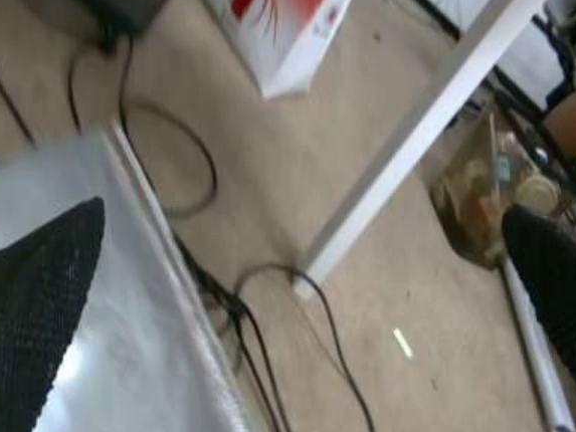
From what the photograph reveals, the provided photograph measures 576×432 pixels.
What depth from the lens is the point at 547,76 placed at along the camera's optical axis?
9.263 ft

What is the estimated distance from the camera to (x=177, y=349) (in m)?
0.27

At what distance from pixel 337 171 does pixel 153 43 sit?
46.0 centimetres

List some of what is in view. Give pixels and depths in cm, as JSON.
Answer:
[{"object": "foil wall", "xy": [109, 333], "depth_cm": 29.8}]

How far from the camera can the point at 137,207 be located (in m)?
0.29

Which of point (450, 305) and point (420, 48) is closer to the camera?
point (450, 305)

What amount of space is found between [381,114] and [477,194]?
14.18 inches

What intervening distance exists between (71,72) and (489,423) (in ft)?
2.87

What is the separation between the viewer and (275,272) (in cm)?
81.0

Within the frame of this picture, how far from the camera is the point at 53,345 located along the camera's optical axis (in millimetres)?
89

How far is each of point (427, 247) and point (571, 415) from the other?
398 millimetres

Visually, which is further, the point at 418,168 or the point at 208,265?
the point at 418,168

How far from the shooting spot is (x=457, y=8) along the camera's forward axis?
2.70 m

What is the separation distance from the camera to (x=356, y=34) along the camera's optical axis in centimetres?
175.6

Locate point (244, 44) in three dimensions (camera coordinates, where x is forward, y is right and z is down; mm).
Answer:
(1105, -100, -297)

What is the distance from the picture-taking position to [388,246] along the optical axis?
106.4 centimetres

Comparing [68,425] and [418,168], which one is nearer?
[68,425]

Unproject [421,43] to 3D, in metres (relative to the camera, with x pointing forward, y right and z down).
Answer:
(2.291, 0.625, -0.609)
